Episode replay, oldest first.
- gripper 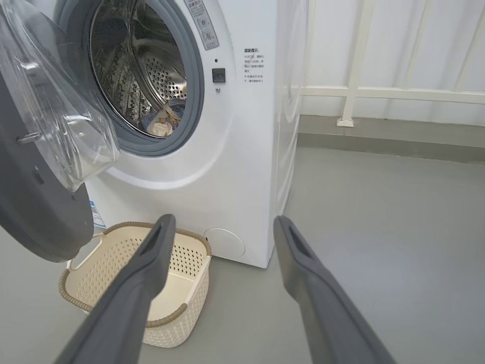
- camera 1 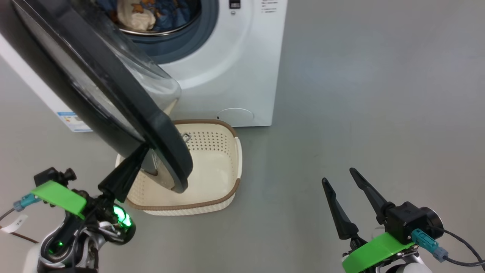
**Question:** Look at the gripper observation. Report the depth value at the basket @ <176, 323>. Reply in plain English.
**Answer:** It's 38.7 cm away.

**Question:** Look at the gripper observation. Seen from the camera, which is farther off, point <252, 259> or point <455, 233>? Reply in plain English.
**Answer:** Point <455, 233> is the more distant one.

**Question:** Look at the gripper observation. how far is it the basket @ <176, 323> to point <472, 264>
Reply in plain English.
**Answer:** Roughly 68.5 cm.

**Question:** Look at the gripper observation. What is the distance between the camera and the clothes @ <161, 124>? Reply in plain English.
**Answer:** Estimated at 61.4 cm.

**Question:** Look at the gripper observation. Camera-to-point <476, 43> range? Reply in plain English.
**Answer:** The camera is 93.0 cm from point <476, 43>.

